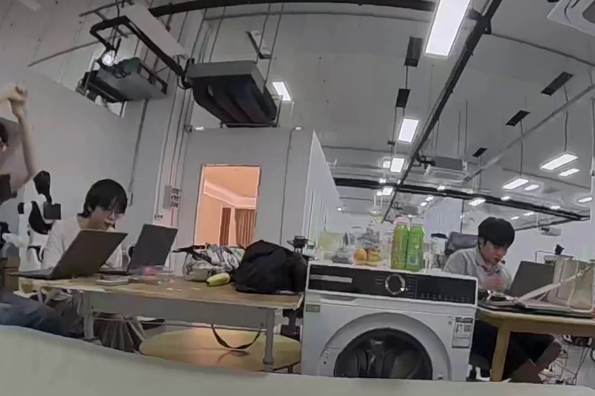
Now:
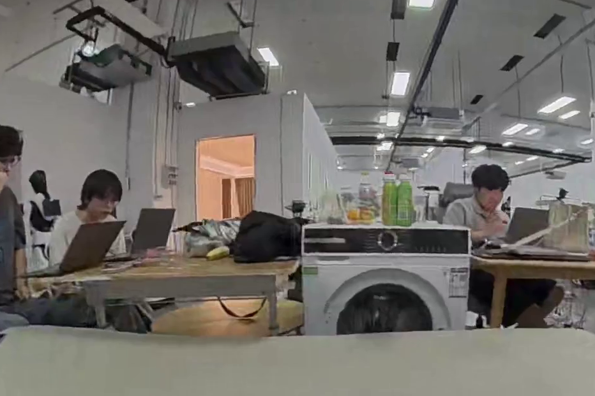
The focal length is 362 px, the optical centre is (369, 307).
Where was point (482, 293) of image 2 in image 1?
[483, 345]
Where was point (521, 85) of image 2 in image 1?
[524, 141]
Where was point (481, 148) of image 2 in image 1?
[480, 201]
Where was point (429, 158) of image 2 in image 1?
[427, 207]
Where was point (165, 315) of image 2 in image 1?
[155, 337]
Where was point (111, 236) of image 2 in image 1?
[109, 248]
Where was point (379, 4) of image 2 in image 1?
[395, 50]
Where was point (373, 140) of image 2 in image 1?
[374, 185]
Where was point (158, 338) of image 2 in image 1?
[146, 360]
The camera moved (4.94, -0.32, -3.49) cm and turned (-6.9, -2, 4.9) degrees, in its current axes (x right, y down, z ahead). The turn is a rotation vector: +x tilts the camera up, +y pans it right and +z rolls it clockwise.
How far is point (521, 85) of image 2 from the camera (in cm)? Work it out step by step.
Match in image 1: (524, 141)
Lens distortion: too large to triangulate
Depth ≈ 677.8 cm
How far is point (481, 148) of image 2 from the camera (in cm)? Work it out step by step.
Match in image 1: (480, 201)
Lens distortion: too large to triangulate
Depth ≈ 726.5 cm
